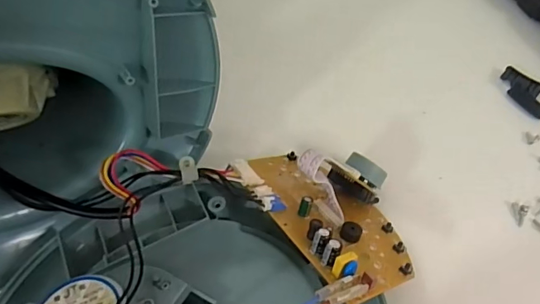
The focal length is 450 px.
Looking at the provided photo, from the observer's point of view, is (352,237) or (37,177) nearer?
(352,237)

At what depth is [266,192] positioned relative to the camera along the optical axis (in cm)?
30.8

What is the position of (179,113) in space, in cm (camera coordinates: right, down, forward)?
(-6.0, -2.7, 33.3)

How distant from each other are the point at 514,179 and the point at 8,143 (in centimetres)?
37.8

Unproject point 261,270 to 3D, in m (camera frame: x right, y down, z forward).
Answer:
(-0.004, 0.078, 0.306)

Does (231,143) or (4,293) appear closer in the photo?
(4,293)

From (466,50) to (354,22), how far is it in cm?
12.0

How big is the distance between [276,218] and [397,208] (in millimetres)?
99

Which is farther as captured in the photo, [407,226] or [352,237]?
[407,226]

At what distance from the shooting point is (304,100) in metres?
0.411

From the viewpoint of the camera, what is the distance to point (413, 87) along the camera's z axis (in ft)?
1.319

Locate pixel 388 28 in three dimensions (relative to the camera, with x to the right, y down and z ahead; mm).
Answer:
(125, -130, 455)

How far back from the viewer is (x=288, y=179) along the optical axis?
1.105 ft

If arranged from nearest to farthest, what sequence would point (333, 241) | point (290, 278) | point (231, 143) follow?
1. point (333, 241)
2. point (290, 278)
3. point (231, 143)

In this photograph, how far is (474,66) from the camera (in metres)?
0.405

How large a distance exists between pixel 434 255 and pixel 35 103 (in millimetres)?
298

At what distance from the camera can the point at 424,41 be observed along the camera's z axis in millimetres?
436

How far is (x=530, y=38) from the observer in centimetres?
41.3

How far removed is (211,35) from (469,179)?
22.4 cm

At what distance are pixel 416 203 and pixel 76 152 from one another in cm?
25.7

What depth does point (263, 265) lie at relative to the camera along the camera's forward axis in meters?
0.308

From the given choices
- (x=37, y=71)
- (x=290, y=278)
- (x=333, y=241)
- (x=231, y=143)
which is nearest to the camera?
(x=333, y=241)

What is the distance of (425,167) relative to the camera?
0.353 metres
